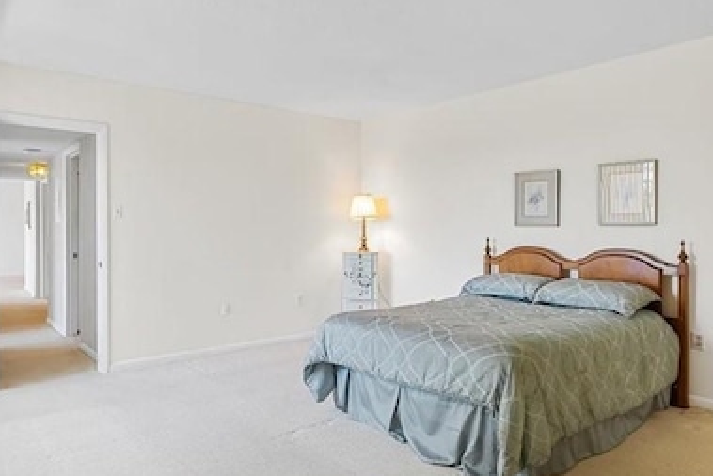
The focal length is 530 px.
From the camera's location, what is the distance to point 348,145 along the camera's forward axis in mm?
6033

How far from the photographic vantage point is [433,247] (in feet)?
17.5

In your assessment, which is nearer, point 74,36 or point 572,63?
point 74,36

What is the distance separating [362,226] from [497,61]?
2.55 meters

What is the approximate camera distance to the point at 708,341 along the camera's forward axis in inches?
145

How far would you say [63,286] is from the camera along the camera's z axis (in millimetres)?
5705

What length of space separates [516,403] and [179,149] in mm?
3540

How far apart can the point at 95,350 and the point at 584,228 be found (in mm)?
4288

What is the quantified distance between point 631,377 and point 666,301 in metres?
0.96

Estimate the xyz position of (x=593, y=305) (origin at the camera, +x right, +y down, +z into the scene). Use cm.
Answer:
(152, 44, 360)

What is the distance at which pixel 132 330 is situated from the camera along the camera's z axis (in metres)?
4.31

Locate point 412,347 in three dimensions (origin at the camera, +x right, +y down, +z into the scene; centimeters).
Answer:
(29, 58, 284)

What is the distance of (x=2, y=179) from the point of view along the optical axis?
33.2 feet

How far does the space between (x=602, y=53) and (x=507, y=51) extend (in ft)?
2.28

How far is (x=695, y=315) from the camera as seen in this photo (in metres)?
3.74

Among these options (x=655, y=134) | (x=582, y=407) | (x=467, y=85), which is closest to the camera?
(x=582, y=407)

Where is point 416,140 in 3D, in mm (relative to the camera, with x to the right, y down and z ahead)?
(598, -1014, 5535)

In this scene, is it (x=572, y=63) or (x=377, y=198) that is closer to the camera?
(x=572, y=63)

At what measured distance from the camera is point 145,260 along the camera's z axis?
4412 millimetres

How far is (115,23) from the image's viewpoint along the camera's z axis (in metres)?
3.04

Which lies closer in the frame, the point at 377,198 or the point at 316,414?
the point at 316,414

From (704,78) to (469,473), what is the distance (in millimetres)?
2968

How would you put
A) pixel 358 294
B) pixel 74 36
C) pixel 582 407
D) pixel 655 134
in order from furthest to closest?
pixel 358 294, pixel 655 134, pixel 74 36, pixel 582 407
